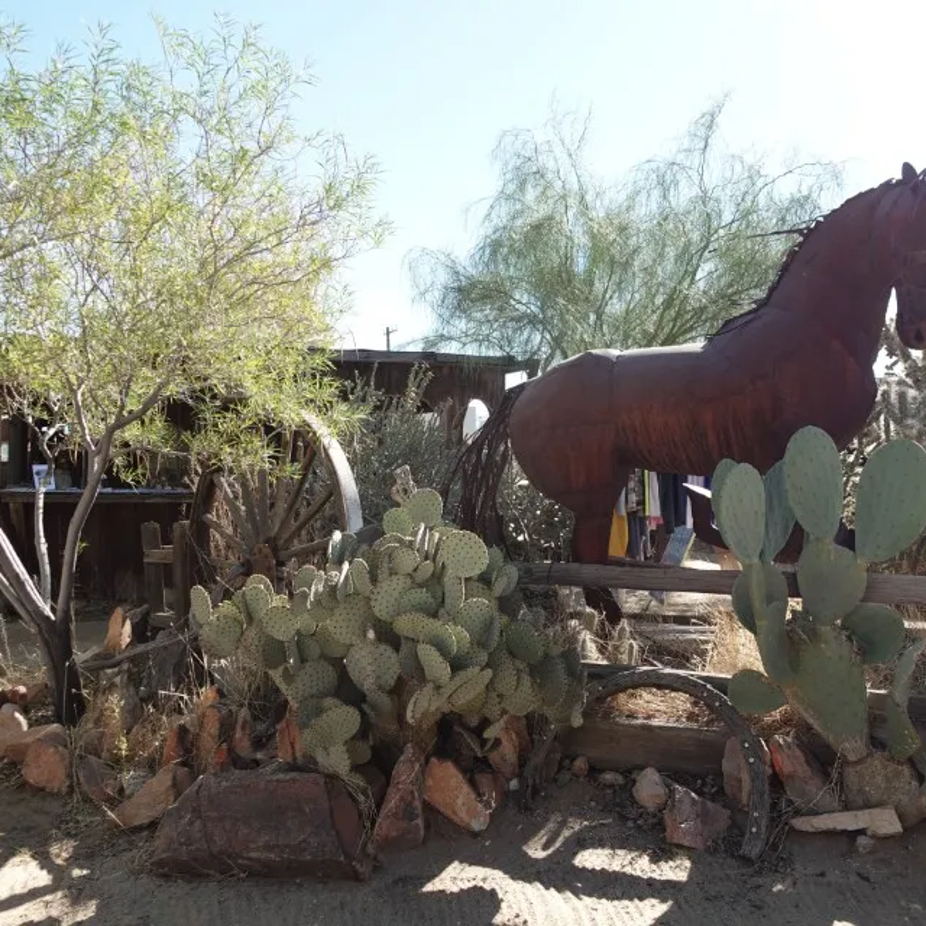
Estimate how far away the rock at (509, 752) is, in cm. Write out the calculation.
Endpoints: (523, 718), (501, 779)
Real size ≈ 23.4 cm
Apparent size = √((523 − 501)² + (779 − 718)²) = 65 px
Focal length ≈ 940 px
Distance from the camera = focal length × real size ÷ apparent size = 940 × 23.4 ÷ 65 = 338.4 cm
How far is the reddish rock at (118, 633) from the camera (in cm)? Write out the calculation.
Endpoints: (124, 607), (113, 655)
Real size ≈ 23.8 cm
Apparent size = √((124 − 113)² + (655 − 607)²) = 49 px
Distance from the camera = focal length × real size ÷ apparent size = 940 × 23.8 ÷ 49 = 456.6 cm
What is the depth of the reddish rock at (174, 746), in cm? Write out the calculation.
Endpoints: (179, 721), (175, 763)
Real size ≈ 16.2 cm
Apparent size = √((179 − 175)² + (763 − 721)²) = 42 px
Distance from the camera = focal length × real size ÷ apparent size = 940 × 16.2 ÷ 42 = 362.6 cm
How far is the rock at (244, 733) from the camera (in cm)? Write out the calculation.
Endpoints: (240, 708), (244, 759)
Real size ≈ 19.4 cm
Apparent size = √((244 − 240)² + (759 − 708)²) = 51 px
Distance from the camera = focal length × real size ÷ apparent size = 940 × 19.4 ÷ 51 = 357.6 cm
